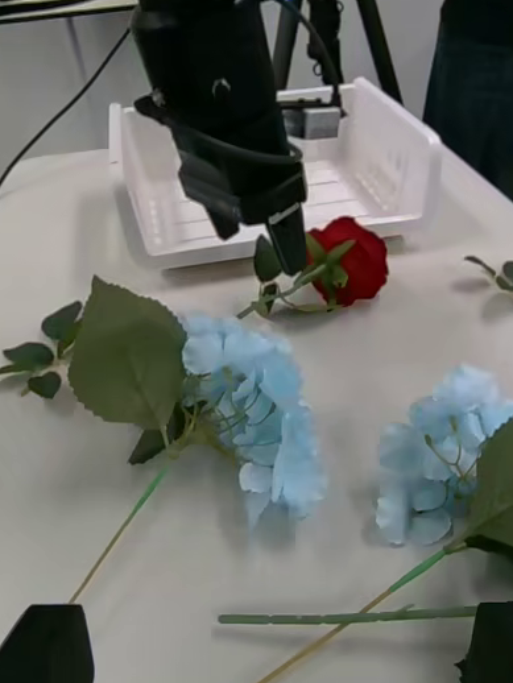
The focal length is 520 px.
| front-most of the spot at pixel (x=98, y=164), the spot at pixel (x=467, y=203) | The spot at pixel (x=467, y=203). |
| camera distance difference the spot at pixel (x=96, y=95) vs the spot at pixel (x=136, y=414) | 1643 mm. |
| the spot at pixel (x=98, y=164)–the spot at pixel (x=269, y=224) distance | 570 mm. |
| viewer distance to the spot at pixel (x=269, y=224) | 402 mm. |
